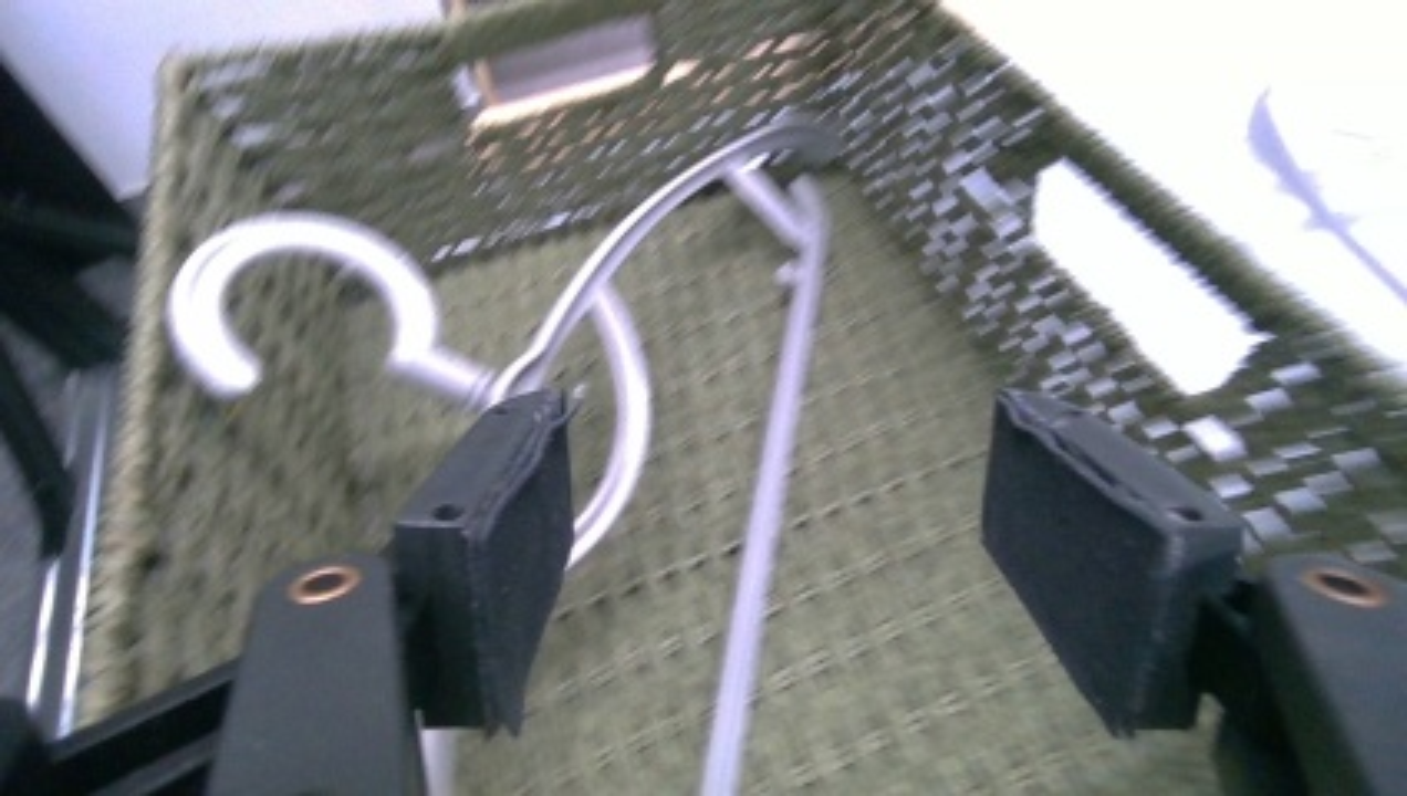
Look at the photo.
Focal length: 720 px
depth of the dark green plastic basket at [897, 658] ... 22.7 cm
